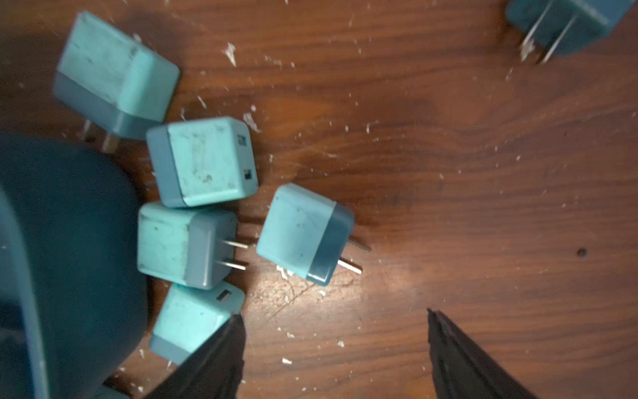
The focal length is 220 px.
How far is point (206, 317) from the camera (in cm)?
13.2
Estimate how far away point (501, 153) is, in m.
0.132
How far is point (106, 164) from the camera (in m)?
0.132
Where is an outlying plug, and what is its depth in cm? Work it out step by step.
Pixel: (305, 233)
Endpoints: (299, 276), (332, 200)
Size in pixels = √((332 − 299)² + (276 − 200)²) = 83 px
True size ≈ 4.1 cm
Distance = focal length × true size / size in pixels = 220 × 4.1 / 83 = 10.9 cm
